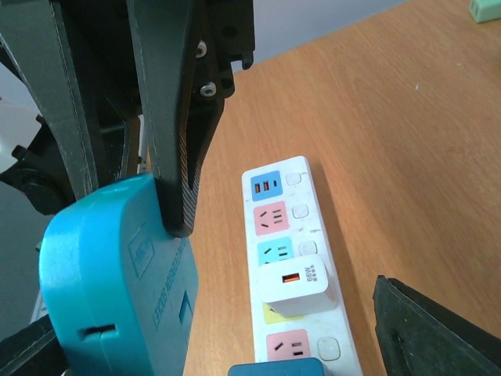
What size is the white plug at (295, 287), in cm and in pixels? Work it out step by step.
Real size ≈ 4.9 cm
Edge pixels: (260, 295), (328, 280)
Apparent size = √((328 − 260)² + (295 − 280)²) = 70 px
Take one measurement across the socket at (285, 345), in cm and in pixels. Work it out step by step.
Real size ≈ 3.3 cm
Edge pixels: (267, 348), (308, 342)
Apparent size = √((308 − 267)² + (348 − 342)²) = 41 px
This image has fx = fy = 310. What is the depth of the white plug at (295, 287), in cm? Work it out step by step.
Distance from the camera = focal length × real size / apparent size = 310 × 4.9 / 70 = 21.7 cm
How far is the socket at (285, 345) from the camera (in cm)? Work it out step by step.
Distance from the camera = focal length × real size / apparent size = 310 × 3.3 / 41 = 25.0 cm
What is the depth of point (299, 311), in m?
0.240
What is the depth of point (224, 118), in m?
0.485
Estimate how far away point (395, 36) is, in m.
0.460
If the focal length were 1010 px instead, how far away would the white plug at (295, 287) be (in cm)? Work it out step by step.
Distance from the camera = focal length × real size / apparent size = 1010 × 4.9 / 70 = 70.7 cm
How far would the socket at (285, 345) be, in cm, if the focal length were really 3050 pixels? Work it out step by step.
Distance from the camera = focal length × real size / apparent size = 3050 × 3.3 / 41 = 245.5 cm
